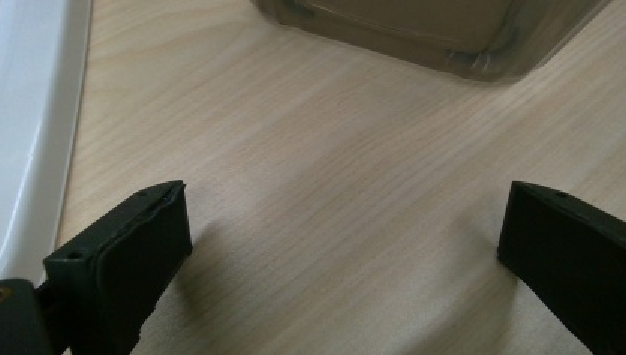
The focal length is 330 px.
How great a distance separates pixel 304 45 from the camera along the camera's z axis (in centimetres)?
13.7

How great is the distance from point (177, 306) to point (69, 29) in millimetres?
127

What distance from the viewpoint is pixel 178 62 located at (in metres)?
0.134

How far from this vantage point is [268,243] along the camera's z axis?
0.101 m

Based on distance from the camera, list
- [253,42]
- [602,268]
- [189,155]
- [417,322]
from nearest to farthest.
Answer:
[602,268], [417,322], [189,155], [253,42]

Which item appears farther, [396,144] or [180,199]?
[396,144]

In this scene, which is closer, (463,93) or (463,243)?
(463,243)

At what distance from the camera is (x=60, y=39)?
13.3 centimetres

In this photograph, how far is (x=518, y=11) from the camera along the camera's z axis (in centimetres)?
10.5

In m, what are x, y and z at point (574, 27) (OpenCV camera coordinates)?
(0.083, -0.047, 0.102)

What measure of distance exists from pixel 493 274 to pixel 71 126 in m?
0.154

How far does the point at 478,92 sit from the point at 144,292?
128mm

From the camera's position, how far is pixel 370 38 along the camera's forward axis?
0.137 metres

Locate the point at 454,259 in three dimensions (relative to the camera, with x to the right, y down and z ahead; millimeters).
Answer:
(43, 25, 98)

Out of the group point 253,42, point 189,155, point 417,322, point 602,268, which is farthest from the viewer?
point 253,42

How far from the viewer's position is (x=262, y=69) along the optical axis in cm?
13.1

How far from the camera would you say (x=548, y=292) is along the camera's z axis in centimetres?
7.3

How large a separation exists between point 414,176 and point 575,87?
7.8 centimetres

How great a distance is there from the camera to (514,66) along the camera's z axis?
0.398 feet

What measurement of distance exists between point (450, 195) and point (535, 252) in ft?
0.112

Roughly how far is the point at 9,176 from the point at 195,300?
0.079m

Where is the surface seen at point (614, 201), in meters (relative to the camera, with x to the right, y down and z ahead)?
(0.099, 0.008, 0.105)
